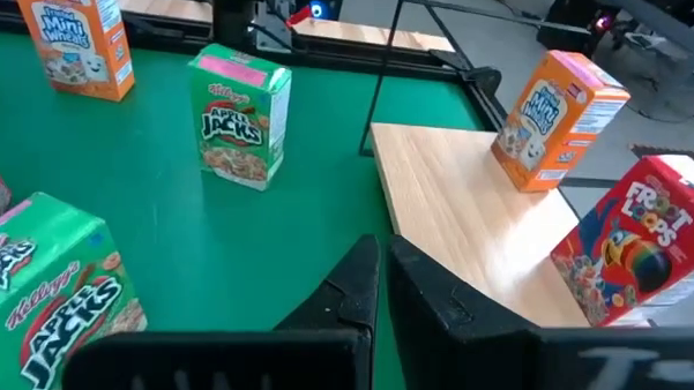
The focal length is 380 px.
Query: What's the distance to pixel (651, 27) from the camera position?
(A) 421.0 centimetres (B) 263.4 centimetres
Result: (B) 263.4 centimetres
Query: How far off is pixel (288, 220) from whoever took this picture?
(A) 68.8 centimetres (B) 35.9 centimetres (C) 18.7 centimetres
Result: (B) 35.9 centimetres
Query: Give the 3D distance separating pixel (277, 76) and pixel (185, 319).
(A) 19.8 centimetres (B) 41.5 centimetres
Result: (A) 19.8 centimetres
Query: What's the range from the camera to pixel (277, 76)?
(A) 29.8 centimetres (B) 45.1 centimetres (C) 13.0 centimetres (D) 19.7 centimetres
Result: (A) 29.8 centimetres
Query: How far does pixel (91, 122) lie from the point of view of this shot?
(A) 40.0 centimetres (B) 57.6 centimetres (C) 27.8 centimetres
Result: (A) 40.0 centimetres
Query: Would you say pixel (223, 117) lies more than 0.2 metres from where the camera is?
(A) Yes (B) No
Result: (A) Yes
